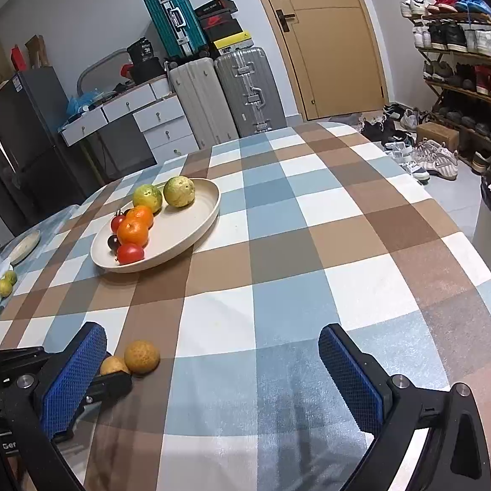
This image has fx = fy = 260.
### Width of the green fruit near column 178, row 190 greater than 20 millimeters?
yes

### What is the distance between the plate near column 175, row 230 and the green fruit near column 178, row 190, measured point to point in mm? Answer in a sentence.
A string stretched from the plate near column 175, row 230 to the green fruit near column 178, row 190 would measure 60 millimeters.

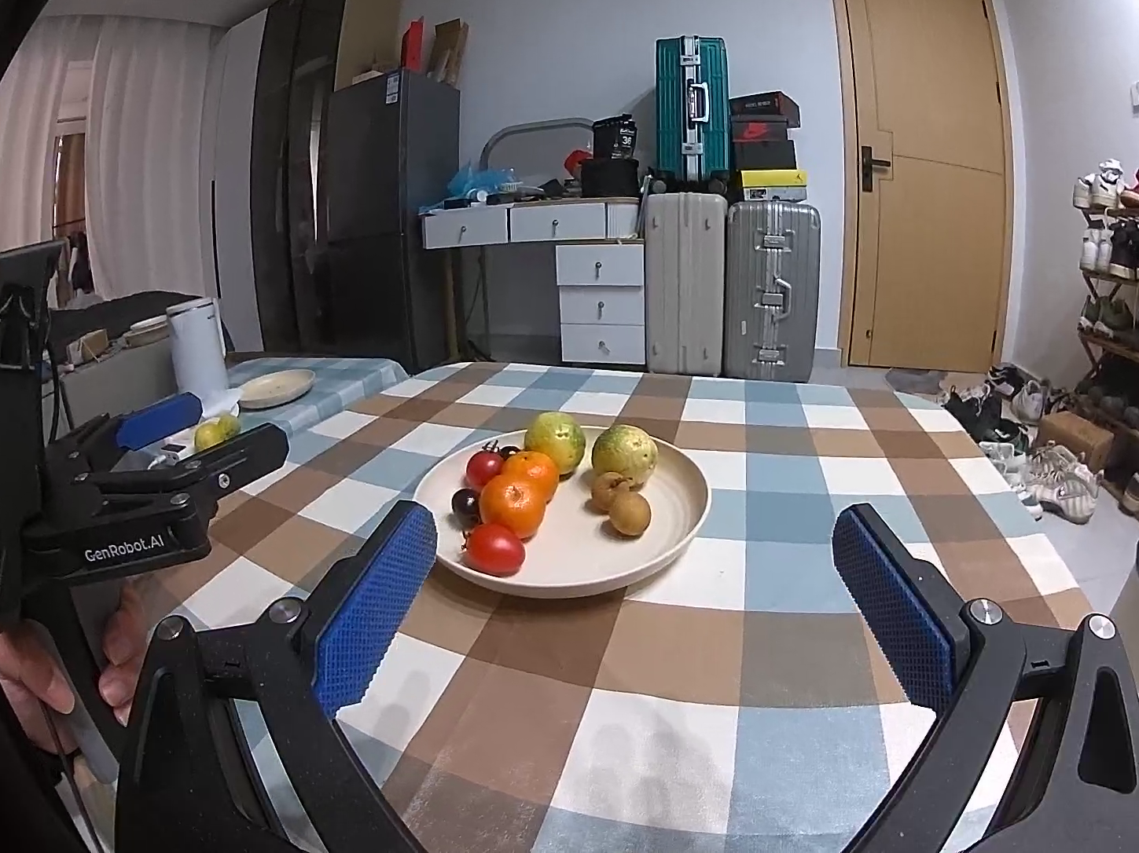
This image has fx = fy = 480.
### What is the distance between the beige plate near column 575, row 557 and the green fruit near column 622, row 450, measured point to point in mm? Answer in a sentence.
A string stretched from the beige plate near column 575, row 557 to the green fruit near column 622, row 450 would measure 87 millimeters.

